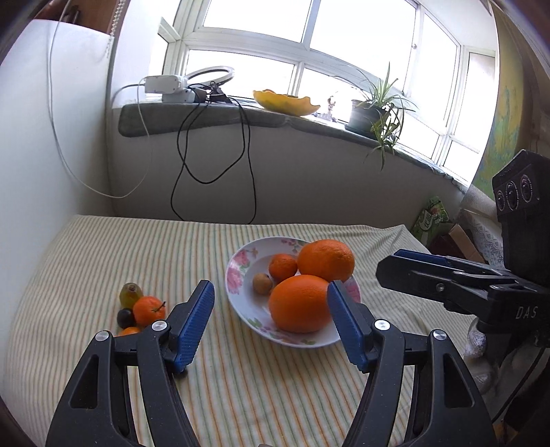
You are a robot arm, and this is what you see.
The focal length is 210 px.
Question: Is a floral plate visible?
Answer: yes

